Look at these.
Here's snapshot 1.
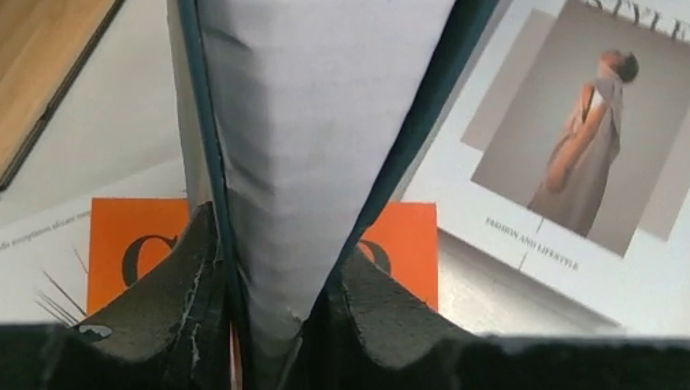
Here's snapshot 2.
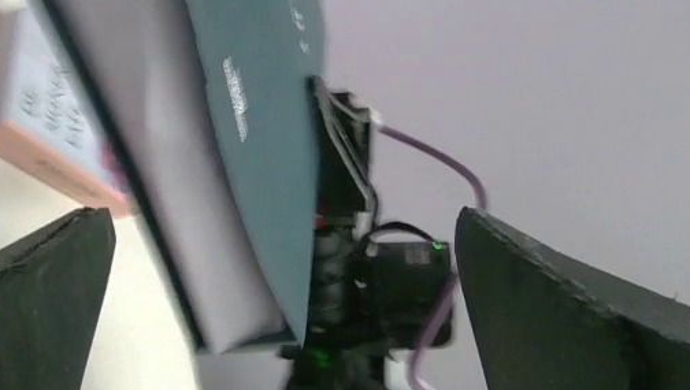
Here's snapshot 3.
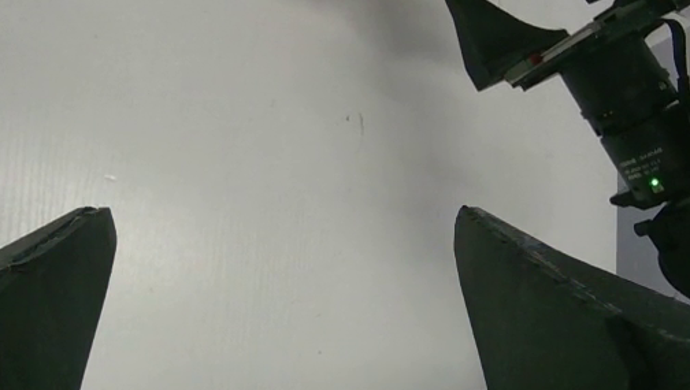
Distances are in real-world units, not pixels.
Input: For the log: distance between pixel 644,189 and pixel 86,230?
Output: 38.2 centimetres
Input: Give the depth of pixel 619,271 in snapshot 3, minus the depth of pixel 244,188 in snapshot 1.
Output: 76.9 centimetres
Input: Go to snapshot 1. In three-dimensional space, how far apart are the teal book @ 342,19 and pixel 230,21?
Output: 1.3 centimetres
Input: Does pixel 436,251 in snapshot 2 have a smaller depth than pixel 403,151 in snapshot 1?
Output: no
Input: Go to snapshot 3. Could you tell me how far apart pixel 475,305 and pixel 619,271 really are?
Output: 79.9 centimetres
